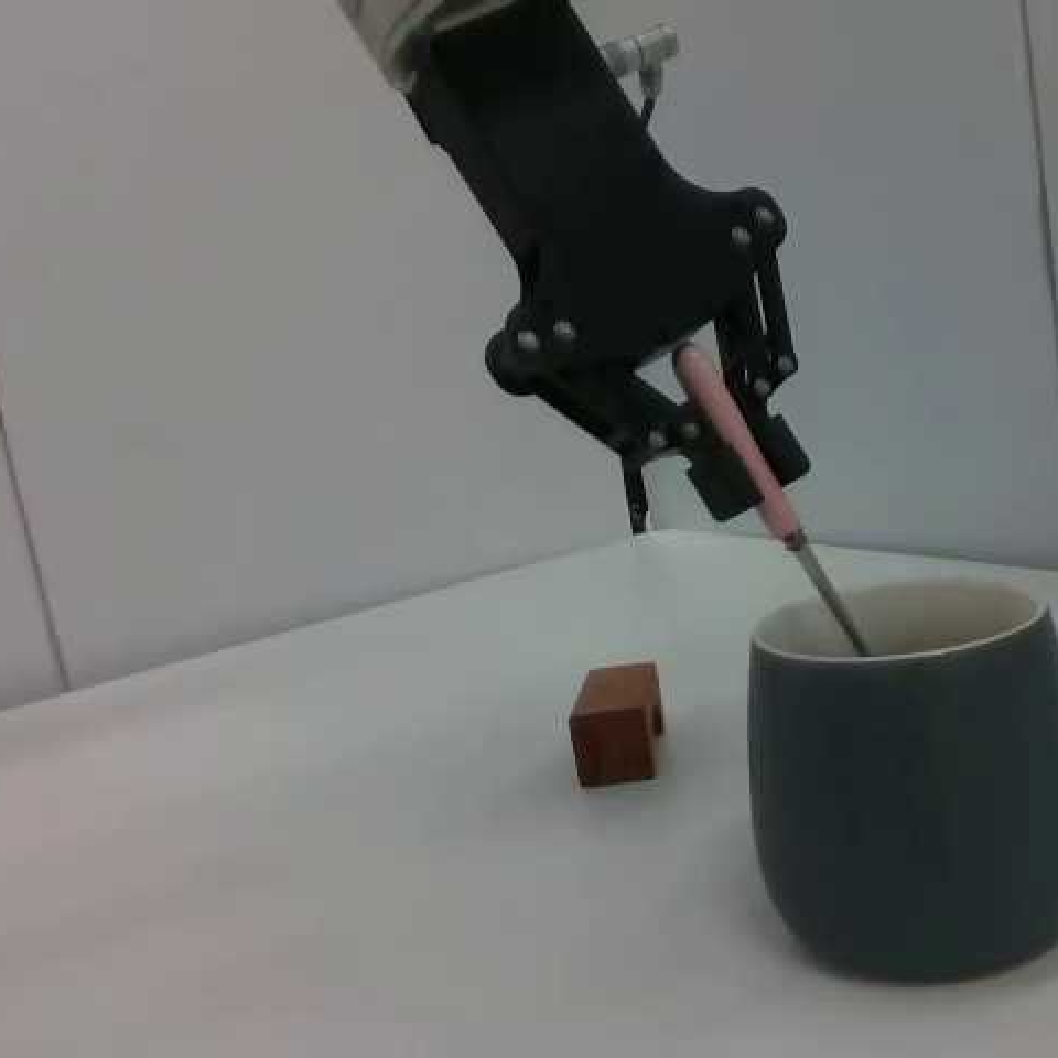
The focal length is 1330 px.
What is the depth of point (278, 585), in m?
0.931
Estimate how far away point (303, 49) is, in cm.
90.1
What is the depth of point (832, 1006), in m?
0.357
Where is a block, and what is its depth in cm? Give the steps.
Location: (616, 721)
Edges: (572, 731), (662, 718)
Size in pixels = √((662 − 572)² + (731 − 718)²) = 91 px
Physical size ≈ 3.9 cm
Depth = focal length × physical size / size in pixels = 1330 × 3.9 / 91 = 57.0 cm
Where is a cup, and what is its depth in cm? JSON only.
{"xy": [924, 805], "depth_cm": 34.6}
